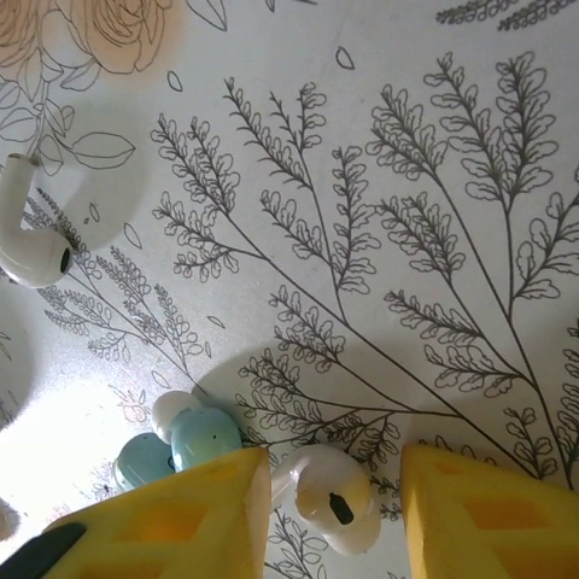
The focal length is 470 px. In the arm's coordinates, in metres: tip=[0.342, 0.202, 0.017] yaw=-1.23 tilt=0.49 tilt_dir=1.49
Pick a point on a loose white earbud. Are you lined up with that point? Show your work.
Loose white earbud: pixel (329, 497)
Going straight down, the gripper lands at: (340, 463)
Offset right in the picture ≈ -0.001 m
Offset up in the picture ≈ -0.006 m
Picture right, in the arm's axes = (cos(yaw), sin(yaw)) = (cos(-1.23), sin(-1.23)) = (0.334, -0.942)
Picture up, in the arm's axes = (-sin(yaw), cos(yaw)) = (0.942, 0.334)
Move = offset right · picture right + offset up · picture up = -0.001 · (0.334, -0.942) + (-0.006) · (0.942, 0.334) = (-0.006, -0.001) m
New position = tip + move = (0.342, 0.202) + (-0.006, -0.001) = (0.336, 0.201) m
Length of the move = √((-0.006)² + (-0.001)²) = 0.006 m
Lined up (within 0.02 m)? 0.006 < 0.02, so yes
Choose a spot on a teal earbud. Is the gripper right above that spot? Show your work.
Teal earbud: pixel (188, 440)
Going straight down, the gripper lands at: (340, 463)
Offset right in the picture ≈ -0.033 m
Offset up in the picture ≈ 0.000 m
Picture right, in the arm's axes = (cos(yaw), sin(yaw)) = (cos(-1.23), sin(-1.23)) = (0.334, -0.942)
Picture up, in the arm's axes = (-sin(yaw), cos(yaw)) = (0.942, 0.334)
Move = offset right · picture right + offset up · picture up = -0.033 · (0.334, -0.942) + 0.000 · (0.942, 0.334) = (-0.011, 0.031) m
New position = tip + move = (0.342, 0.202) + (-0.011, 0.031) = (0.331, 0.233) m
Length of the move = √((-0.011)² + 0.031²) = 0.033 m
Lined up (within 0.02 m)? 0.033 ≥ 0.02, so no
